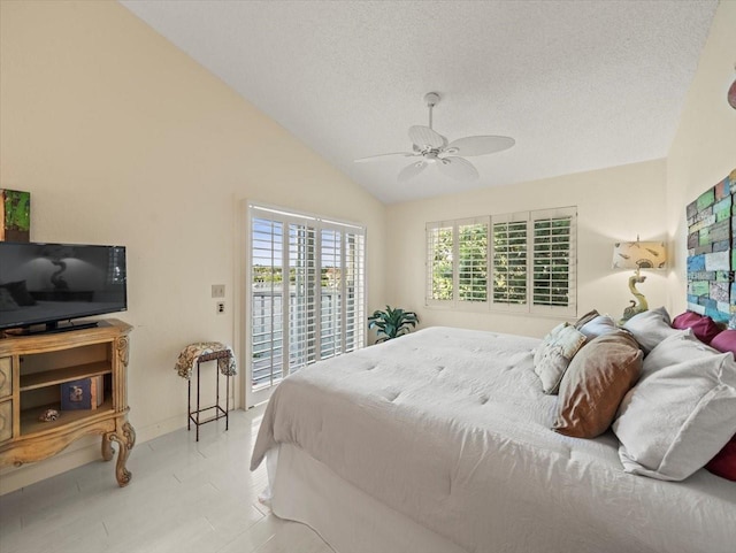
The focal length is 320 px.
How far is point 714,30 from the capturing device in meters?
1.77

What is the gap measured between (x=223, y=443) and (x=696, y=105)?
414 cm

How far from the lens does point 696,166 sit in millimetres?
2047

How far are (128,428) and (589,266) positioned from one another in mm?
4310

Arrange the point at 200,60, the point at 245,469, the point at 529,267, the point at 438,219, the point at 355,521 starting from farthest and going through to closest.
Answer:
the point at 438,219 > the point at 529,267 > the point at 200,60 > the point at 245,469 > the point at 355,521

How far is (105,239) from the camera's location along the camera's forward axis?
235 cm

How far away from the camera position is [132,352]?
248 centimetres

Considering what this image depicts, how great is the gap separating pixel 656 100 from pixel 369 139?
7.80 feet

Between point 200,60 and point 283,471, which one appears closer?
point 283,471

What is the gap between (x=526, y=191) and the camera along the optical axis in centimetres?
383

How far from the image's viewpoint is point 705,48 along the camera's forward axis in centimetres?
192

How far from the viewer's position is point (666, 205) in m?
3.07

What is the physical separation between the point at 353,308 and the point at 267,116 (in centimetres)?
253

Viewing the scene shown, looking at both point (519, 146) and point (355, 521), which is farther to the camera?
point (519, 146)

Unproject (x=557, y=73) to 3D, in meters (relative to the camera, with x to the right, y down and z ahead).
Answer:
(1.34, -1.45, 2.27)

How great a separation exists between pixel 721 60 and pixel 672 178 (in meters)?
1.45

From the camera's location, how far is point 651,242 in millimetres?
2934

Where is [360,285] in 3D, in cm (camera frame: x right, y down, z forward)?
(-11, 13, 450)

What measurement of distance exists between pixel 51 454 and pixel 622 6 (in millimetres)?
4002

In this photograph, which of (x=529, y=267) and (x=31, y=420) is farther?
(x=529, y=267)

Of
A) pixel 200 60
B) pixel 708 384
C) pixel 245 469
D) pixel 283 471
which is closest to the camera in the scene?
pixel 708 384

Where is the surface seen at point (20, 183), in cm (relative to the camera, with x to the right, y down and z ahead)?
(-217, -58, 199)

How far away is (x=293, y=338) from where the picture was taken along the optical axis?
11.6ft
